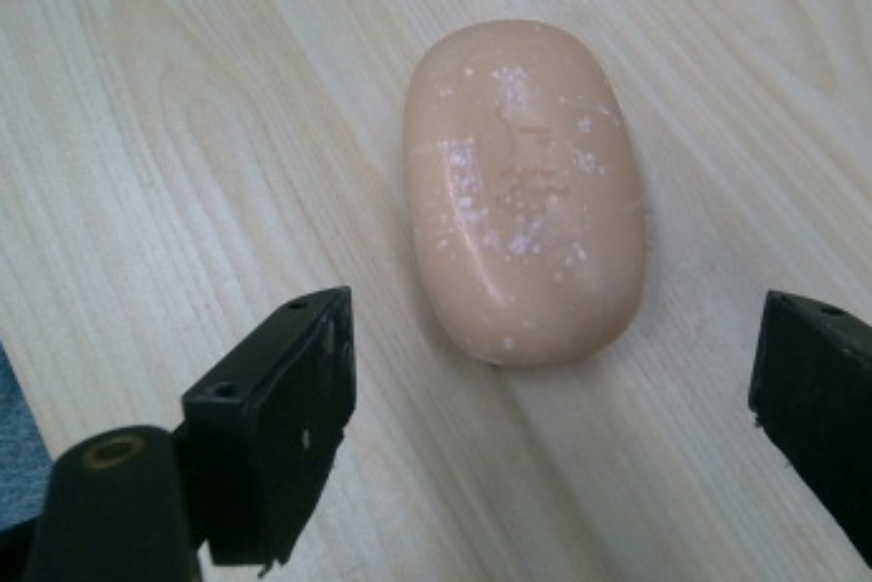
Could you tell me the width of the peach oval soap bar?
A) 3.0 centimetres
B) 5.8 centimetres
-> B
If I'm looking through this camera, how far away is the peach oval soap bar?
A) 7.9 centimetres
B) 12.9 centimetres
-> B
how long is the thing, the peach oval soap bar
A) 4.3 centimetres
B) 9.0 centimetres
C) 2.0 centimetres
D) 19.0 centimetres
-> B
